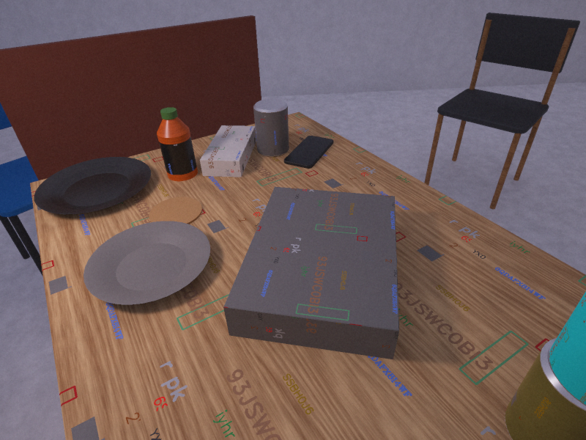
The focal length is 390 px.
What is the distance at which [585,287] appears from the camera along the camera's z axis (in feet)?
1.757

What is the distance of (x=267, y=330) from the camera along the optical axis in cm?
46.6

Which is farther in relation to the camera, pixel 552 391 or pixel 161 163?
pixel 161 163

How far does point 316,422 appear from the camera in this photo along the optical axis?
1.311 ft

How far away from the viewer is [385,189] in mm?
750

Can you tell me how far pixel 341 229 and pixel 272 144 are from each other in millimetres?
352

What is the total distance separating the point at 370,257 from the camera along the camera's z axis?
0.517 metres

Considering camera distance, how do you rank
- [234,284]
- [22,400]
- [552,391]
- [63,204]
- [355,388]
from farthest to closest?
[22,400]
[63,204]
[234,284]
[355,388]
[552,391]

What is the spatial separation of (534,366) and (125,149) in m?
1.106

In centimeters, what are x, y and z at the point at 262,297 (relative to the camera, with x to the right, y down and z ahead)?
(-3.7, 9.3, 46.5)

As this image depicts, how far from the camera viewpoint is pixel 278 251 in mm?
531

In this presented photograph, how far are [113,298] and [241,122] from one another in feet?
2.888

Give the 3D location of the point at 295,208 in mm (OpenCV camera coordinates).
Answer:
(4, -18, 611)

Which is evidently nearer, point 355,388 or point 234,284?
point 355,388

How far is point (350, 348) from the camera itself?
0.457m

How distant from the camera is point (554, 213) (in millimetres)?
2015

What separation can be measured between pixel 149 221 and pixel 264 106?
339 millimetres
